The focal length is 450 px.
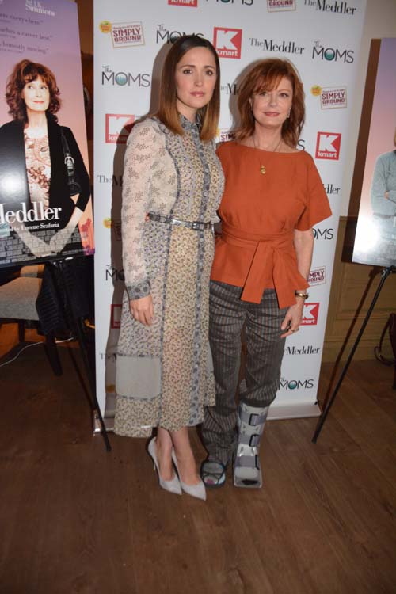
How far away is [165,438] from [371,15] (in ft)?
8.37

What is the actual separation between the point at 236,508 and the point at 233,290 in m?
0.85

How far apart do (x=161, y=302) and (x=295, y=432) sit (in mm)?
1158

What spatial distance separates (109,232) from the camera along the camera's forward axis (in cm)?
203

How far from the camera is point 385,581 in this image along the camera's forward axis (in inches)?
58.1

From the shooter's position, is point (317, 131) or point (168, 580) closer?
point (168, 580)

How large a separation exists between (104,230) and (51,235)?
0.34 metres

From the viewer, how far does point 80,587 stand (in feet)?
4.64

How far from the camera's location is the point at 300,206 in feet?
5.31

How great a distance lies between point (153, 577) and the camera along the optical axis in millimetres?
1459

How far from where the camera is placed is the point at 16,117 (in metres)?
1.56

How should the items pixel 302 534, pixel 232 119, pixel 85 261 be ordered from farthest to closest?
1. pixel 85 261
2. pixel 232 119
3. pixel 302 534

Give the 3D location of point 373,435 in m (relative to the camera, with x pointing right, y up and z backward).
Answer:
(0.87, -0.69, -2.26)

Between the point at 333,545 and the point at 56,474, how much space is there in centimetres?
112

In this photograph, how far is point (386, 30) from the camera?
2.61m

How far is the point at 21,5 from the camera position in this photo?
152 cm

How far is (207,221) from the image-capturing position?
5.13 ft

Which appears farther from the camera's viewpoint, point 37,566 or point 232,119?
point 232,119

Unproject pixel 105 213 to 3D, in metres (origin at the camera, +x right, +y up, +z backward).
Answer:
(-0.40, 0.37, -1.99)

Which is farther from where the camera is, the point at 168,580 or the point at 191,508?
the point at 191,508

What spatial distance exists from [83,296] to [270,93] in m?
1.40

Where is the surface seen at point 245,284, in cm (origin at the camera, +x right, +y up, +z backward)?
(17, 4, -163)

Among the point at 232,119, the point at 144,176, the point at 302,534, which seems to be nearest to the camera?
the point at 144,176
